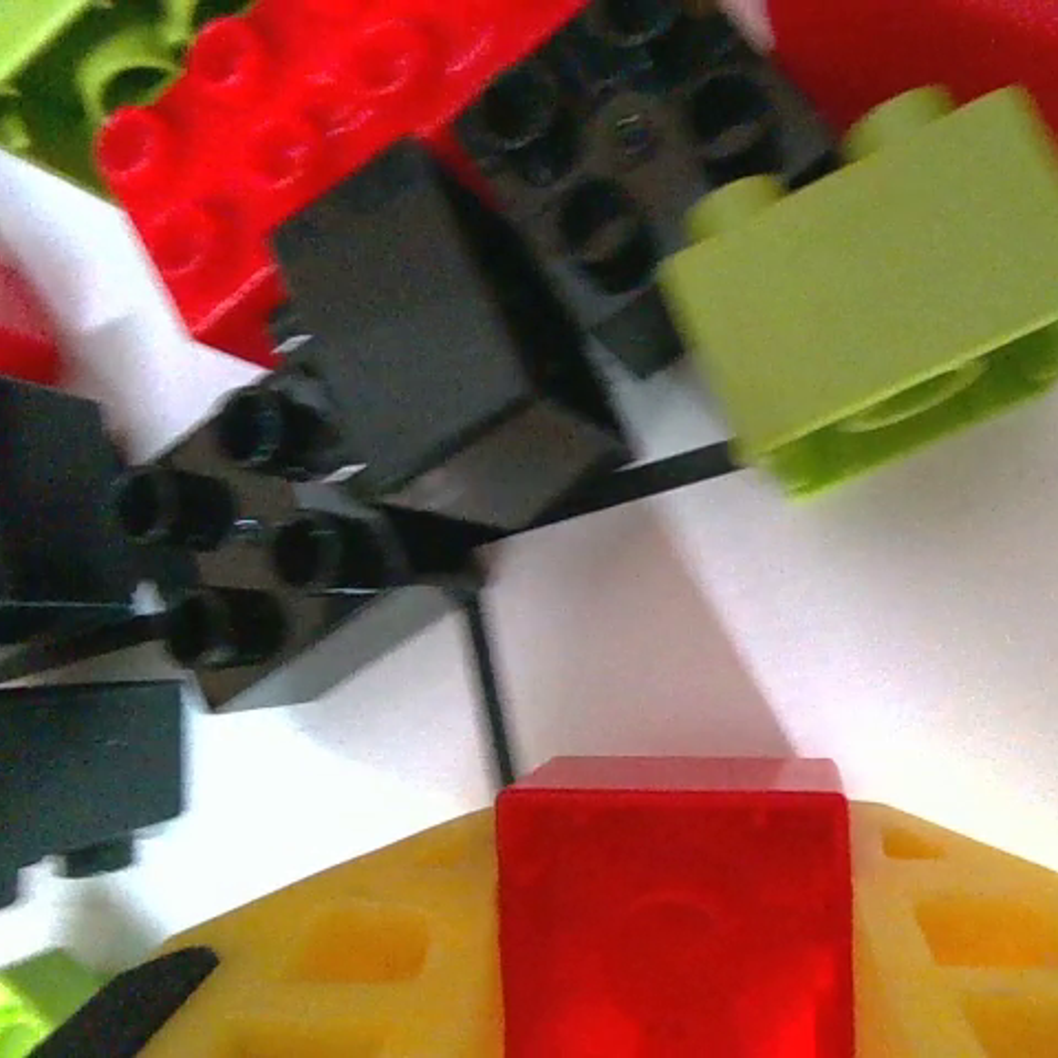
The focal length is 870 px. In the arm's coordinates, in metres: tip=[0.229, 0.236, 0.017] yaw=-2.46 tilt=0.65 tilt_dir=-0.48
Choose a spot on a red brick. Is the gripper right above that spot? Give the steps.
Red brick: at (673, 871)
Going straight down, the gripper lands at: (675, 859)
Gap right in the image ≈ 0.007 m
Gap up in the image ≈ 0.004 m
Image right, in the arm's axes = (cos(yaw), sin(yaw)) = (cos(-2.46), sin(-2.46)) = (-0.777, -0.630)
Image up, in the arm's axes = (-sin(yaw), cos(yaw)) = (0.630, -0.777)
Move = gap right × image right + gap up × image up = 0.007 × (-0.777, -0.630) + 0.004 × (0.630, -0.777) = (-0.003, -0.008) m
Goal = tip + move = (0.229, 0.236) + (-0.003, -0.008) = (0.226, 0.228) m
Distance to move = √((-0.003)² + (-0.008)²) = 0.009 m
Lined up (within 0.02 m)? 0.009 < 0.02, so yes
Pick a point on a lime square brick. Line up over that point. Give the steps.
Lime square brick: at (891, 274)
Going straight down, the gripper lands at: (675, 859)
Gap right in the image ≈ 0.027 m
Gap up in the image ≈ 0.052 m
Image right, in the arm's axes = (cos(yaw), sin(yaw)) = (cos(-2.46), sin(-2.46)) = (-0.777, -0.630)
Image up, in the arm's axes = (-sin(yaw), cos(yaw)) = (0.630, -0.777)
Move = gap right × image right + gap up × image up = 0.027 × (-0.777, -0.630) + 0.052 × (0.630, -0.777) = (0.012, -0.057) m
Goal = tip + move = (0.229, 0.236) + (0.012, -0.057) = (0.241, 0.179) m
Distance to move = √(0.012² + (-0.057)²) = 0.058 m
Lined up before moving (within 0.02 m)? 0.058 ≥ 0.02, so no
